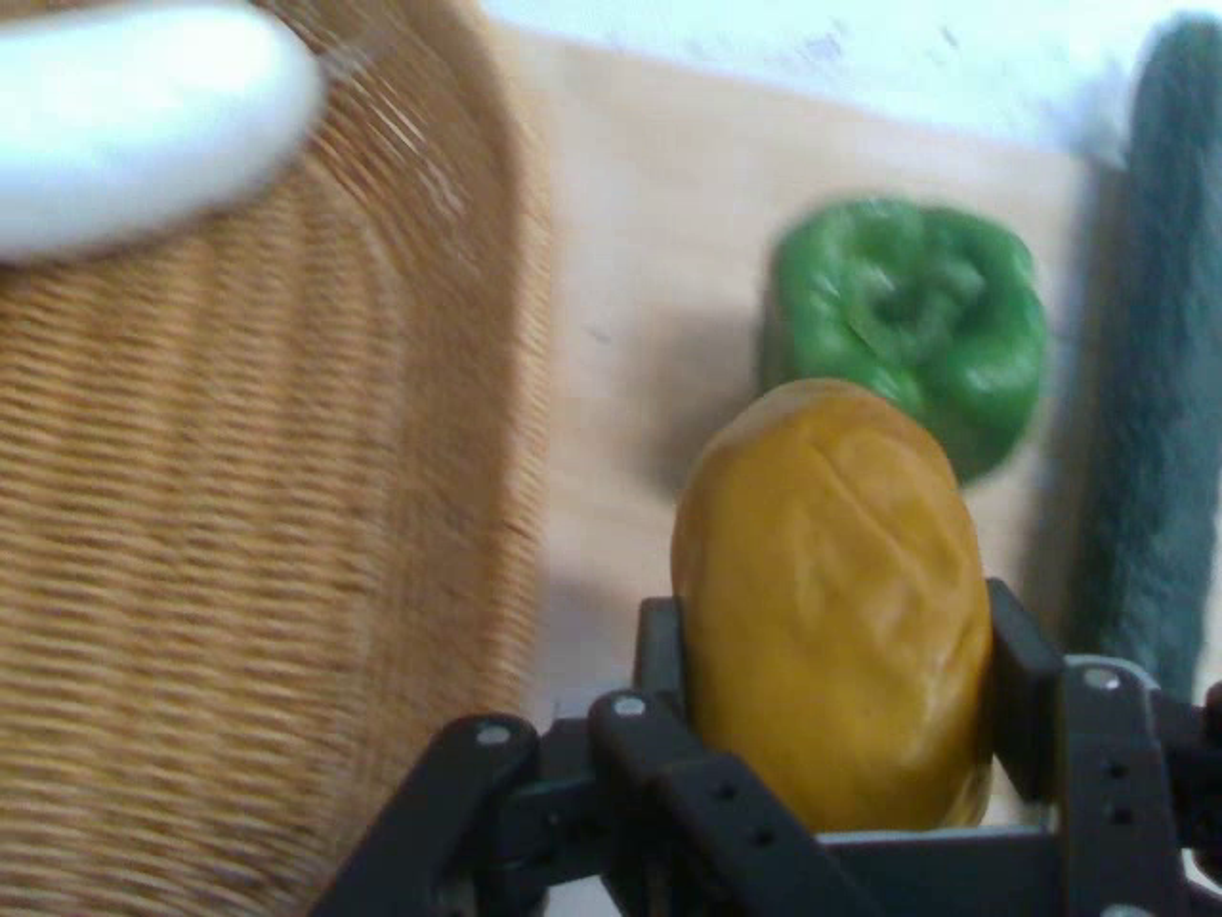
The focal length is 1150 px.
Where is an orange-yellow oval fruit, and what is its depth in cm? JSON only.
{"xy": [835, 595], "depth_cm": 15.6}
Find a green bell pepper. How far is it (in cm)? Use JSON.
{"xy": [917, 325], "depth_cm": 30.8}
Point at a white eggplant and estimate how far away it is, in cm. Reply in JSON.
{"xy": [134, 119], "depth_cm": 31.1}
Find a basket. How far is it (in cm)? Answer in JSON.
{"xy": [251, 537], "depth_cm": 33.1}
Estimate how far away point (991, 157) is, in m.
0.413
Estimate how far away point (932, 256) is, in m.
0.315
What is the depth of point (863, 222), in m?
0.316
